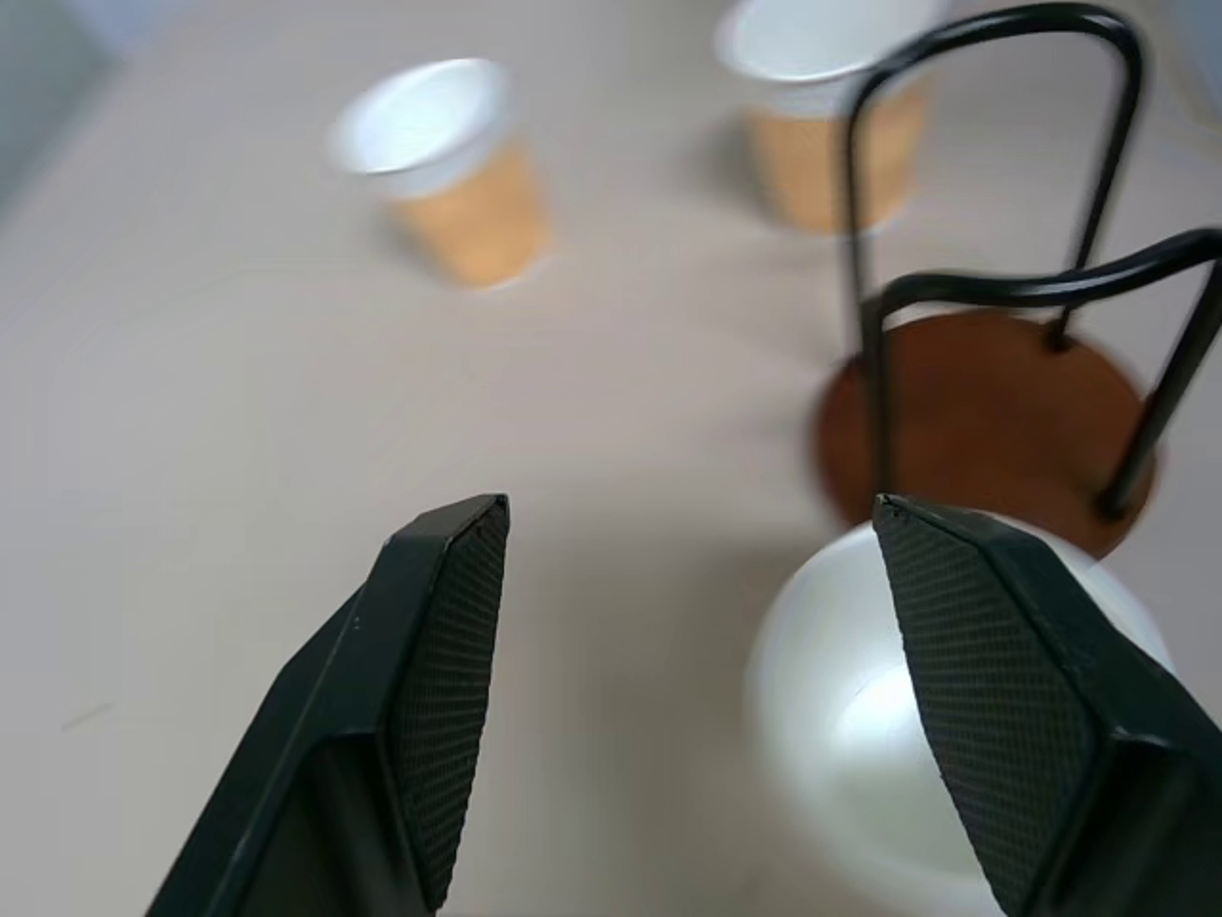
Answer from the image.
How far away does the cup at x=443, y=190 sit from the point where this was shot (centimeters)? roughly 31.8 centimeters
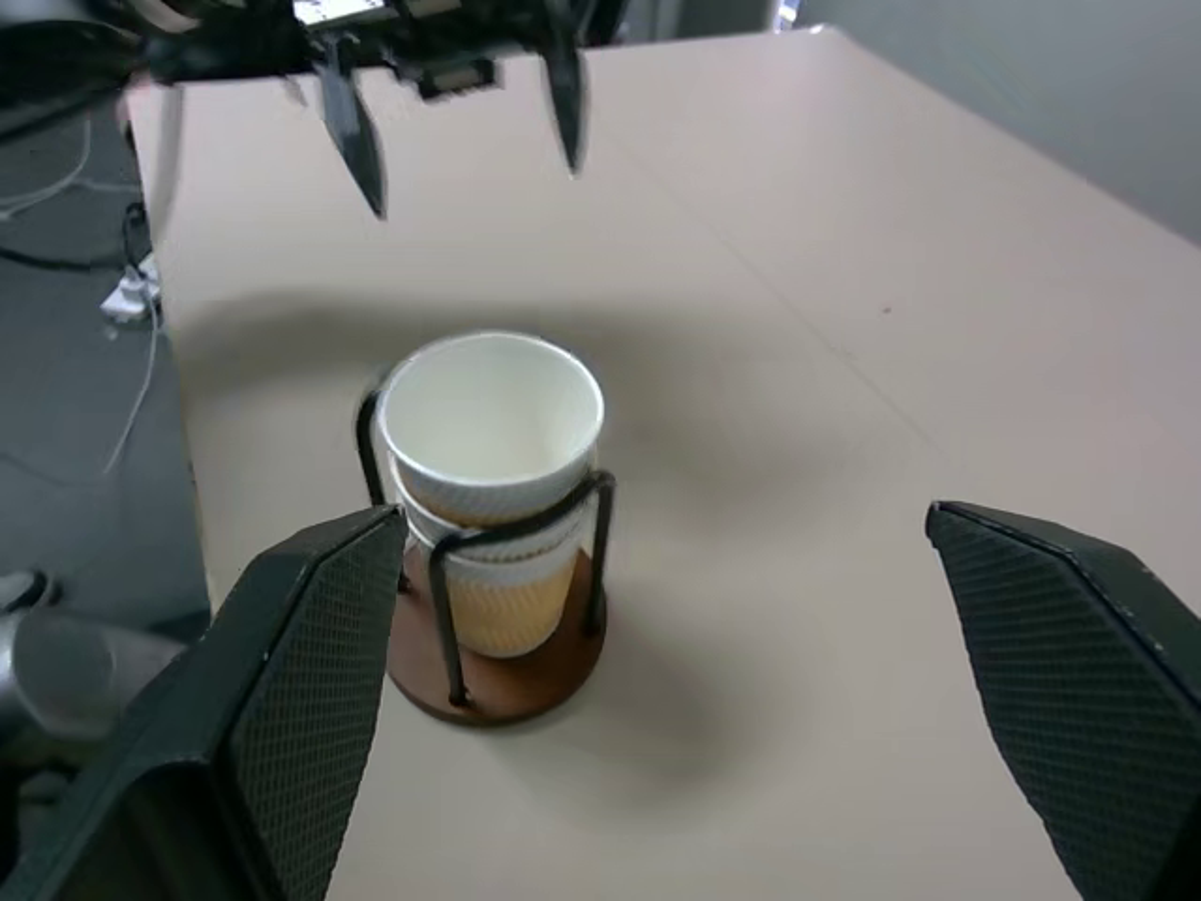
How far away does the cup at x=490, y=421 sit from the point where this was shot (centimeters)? roughly 27.4 centimeters
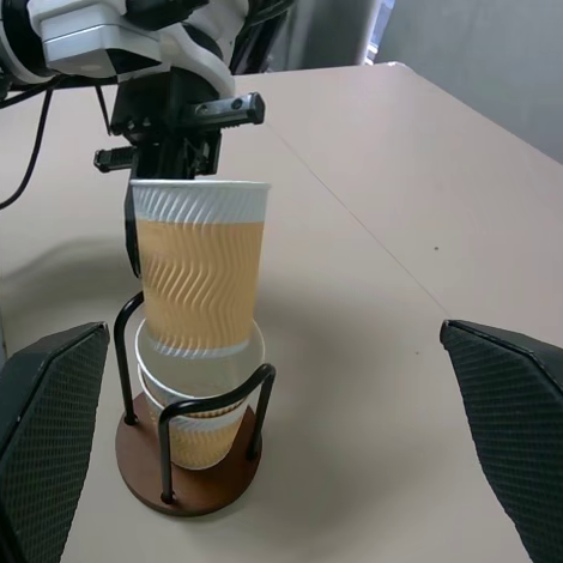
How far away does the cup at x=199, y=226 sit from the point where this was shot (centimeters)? roughly 20.1 centimeters
